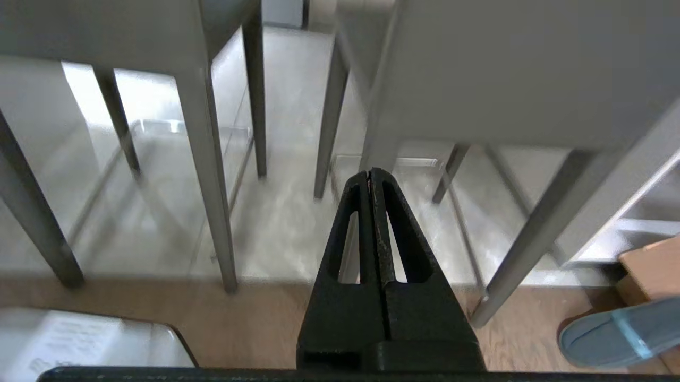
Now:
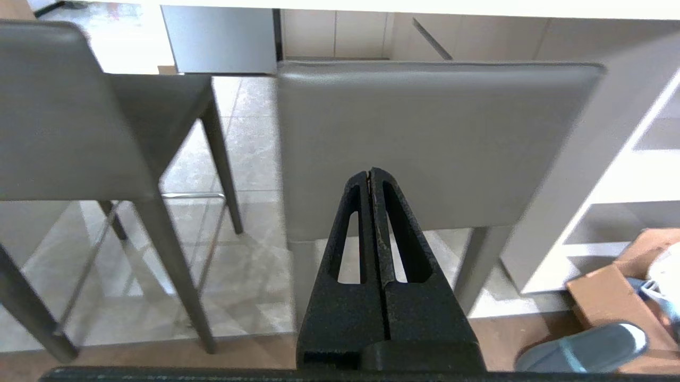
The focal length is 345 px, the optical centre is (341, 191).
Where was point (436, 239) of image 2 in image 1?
[470, 202]
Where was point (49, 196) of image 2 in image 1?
[80, 58]
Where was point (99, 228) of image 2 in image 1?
[110, 155]
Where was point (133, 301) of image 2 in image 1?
[146, 232]
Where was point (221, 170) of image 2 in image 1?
[255, 97]
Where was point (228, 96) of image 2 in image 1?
hidden
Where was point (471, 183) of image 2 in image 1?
[609, 80]
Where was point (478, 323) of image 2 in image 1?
[518, 291]
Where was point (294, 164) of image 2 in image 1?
[418, 11]
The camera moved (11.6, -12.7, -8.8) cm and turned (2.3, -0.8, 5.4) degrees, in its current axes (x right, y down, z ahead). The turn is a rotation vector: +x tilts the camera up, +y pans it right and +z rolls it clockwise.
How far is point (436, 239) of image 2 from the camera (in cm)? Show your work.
In image 1: (470, 202)
Lens distortion: small
With the camera's turn undone = (470, 202) rotated by (-2.3, 0.8, -5.4) degrees = (477, 203)
Disparity in x = 477 - 436 = 41 px
Pixels from centre = 477 - 341 = 136 px
Depth = (focal length * move right - pixels from centre * move ahead) / disparity = (345 * 11.6 - 136 * (-8.8)) / 41 = (4002 - (-1196.8)) / 41 = 5198.8 / 41 = 126.8 cm
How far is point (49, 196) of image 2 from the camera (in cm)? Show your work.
In image 1: (80, 58)
Lens distortion: small
With the camera's turn undone = (80, 58) rotated by (-2.3, 0.8, -5.4) degrees = (80, 99)
Disparity in y = 99 - 196 = -97 px
Pixels from centre = 99 - 191 = -92 px
Depth = (focal length * move down - pixels from centre * move ahead) / disparity = (345 * (-12.7) - (-92) * (-8.8)) / (-97) = (-4381.5 - 809.6) / (-97) = -5191.1 / (-97) = 53.5 cm
